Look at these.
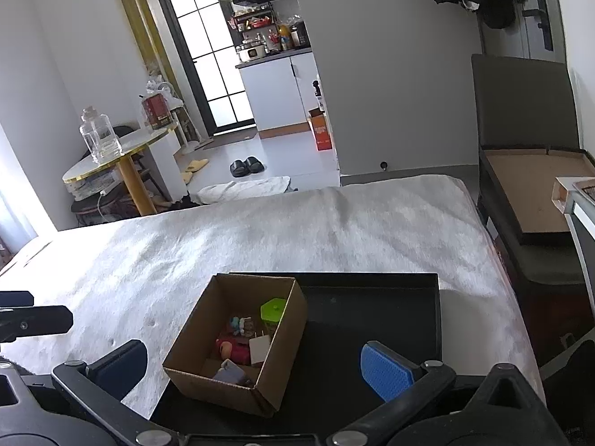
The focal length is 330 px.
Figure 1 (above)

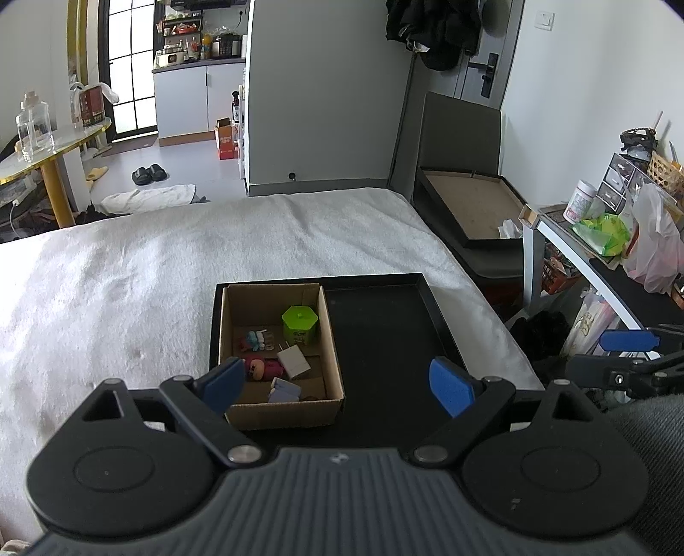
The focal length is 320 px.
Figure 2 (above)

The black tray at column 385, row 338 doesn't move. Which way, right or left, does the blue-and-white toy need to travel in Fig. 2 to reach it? right
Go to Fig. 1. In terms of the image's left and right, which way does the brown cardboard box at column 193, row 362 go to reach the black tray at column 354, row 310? right
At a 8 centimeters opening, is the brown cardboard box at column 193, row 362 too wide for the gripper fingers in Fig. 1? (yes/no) yes
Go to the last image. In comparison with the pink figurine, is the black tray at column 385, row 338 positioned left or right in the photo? right
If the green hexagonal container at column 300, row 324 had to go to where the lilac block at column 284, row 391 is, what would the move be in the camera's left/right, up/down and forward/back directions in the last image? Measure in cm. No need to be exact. 1 centimeter to the left, 8 centimeters down, 8 centimeters back
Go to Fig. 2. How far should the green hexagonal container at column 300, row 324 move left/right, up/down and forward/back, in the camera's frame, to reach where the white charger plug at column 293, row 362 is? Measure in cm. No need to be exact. 1 centimeter to the left, 5 centimeters down, 2 centimeters back
